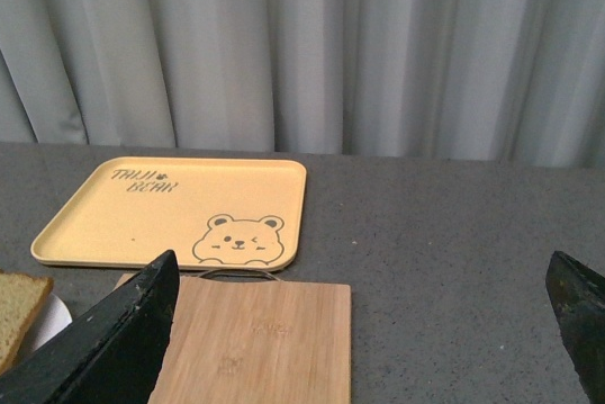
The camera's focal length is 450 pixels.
How much distance separates the camera from the plate located at <52, 320> in centimetres? -> 39.9 cm
To line the hand up with the plate located at <52, 320>, how far left or right, and how far up or down in centimetres? -> 24.6 cm left, then 25.3 cm down
